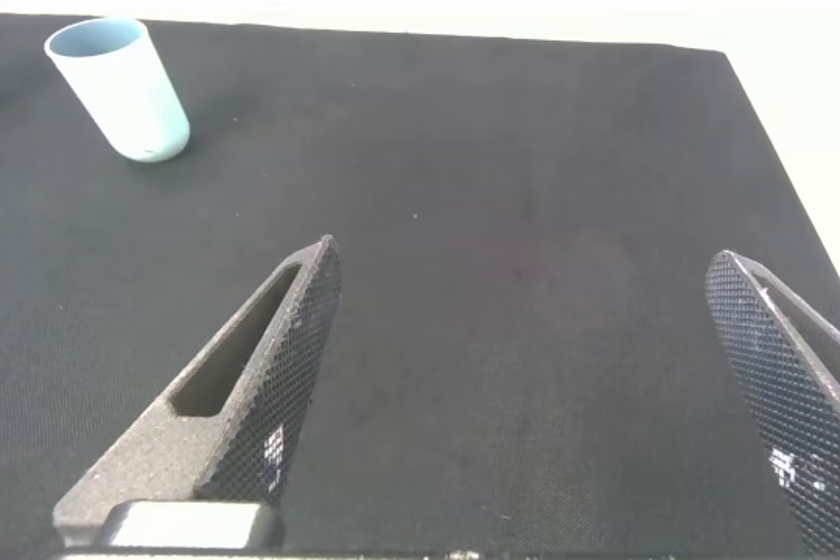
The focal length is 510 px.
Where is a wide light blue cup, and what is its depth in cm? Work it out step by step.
Location: (143, 139)
Edges: (89, 111), (161, 61)
Size in pixels = sqrt((161 - 89)^2 + (111 - 61)^2) = 88 px
Real size ≈ 7.0 cm
Depth = focal length * real size / size in pixels = 510 * 7.0 / 88 = 40.6 cm
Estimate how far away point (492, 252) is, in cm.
40.0
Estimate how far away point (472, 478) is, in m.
0.285
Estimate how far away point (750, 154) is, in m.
0.501
